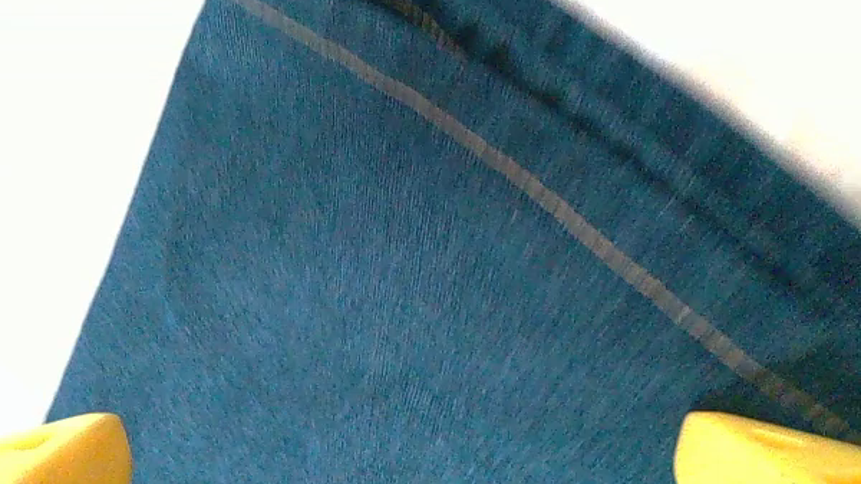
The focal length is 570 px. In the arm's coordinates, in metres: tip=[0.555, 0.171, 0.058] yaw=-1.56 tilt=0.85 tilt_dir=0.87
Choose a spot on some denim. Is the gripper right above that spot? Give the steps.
Denim: at (302, 358)
Where the gripper would land: (513, 402)
Offset right in the image ≈ -0.060 m
Offset up in the image ≈ 0.005 m
Image right, in the arm's axes = (cos(yaw), sin(yaw)) = (cos(-1.56), sin(-1.56)) = (0.011, -1.000)
Image up, in the arm's axes = (-sin(yaw), cos(yaw)) = (1.000, 0.011)
Move = offset right · image right + offset up · image up = -0.060 · (0.011, -1.000) + 0.005 · (1.000, 0.011) = (0.004, 0.060) m
New position = tip + move = (0.555, 0.171) + (0.004, 0.060) = (0.559, 0.231) m
Length of the move = √(0.004² + 0.060²) = 0.060 m
Lined up (within 0.02 m)? 0.060 ≥ 0.02, so no
